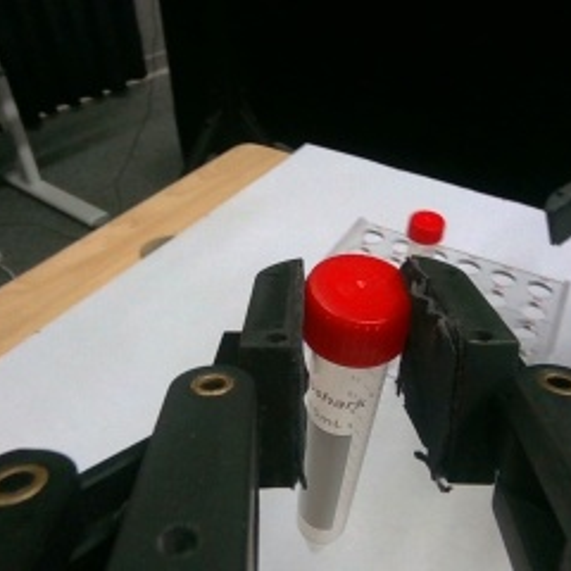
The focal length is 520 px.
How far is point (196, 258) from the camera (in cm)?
47.2
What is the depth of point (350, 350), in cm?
9.0
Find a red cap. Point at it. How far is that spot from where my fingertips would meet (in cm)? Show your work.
Where the fingertips would meet: pixel (350, 320), depth ≈ 11.4 cm
Red cap: pixel (358, 305), depth ≈ 8.9 cm
Forward = object depth − fingertip depth = 8.9 − 11.4 = -2.5 cm
Right of the fingertips ≈ -0.1 cm
Down from the fingertips ≈ -0.4 cm
Distance = √(forward² + right² + down²) = √((-2.5)² + (-0.1)² + (-0.4)²) = 2.5 cm
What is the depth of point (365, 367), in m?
0.092
